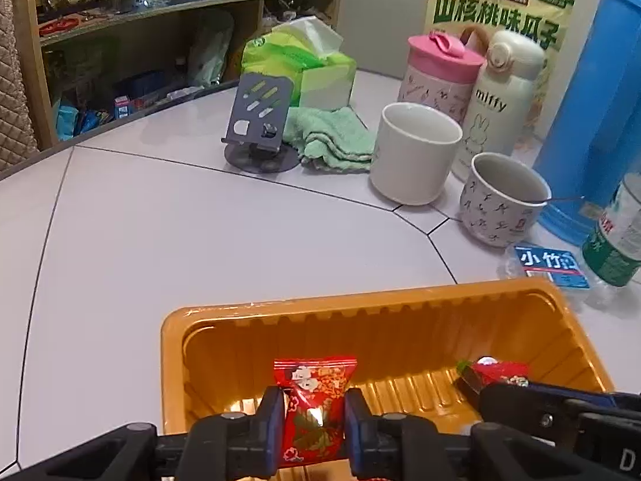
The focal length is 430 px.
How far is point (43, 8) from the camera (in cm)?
72.4
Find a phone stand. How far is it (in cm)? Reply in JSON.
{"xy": [257, 121], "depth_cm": 42.0}
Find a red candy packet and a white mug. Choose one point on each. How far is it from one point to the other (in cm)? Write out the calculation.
Red candy packet: at (312, 399), depth ≈ 15.3 cm
White mug: at (414, 151), depth ≈ 38.7 cm
Difference across the image ≈ 19.5 cm
Depth difference = 38.7 − 15.3 = 23.4 cm
Straight-line distance = √(difference across the image² + depth difference²) = √(19.5² + 23.4²) = 30.5 cm
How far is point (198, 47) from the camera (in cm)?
112.3
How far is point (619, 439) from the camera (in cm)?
9.3
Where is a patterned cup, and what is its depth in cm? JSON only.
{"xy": [500, 197], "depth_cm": 36.1}
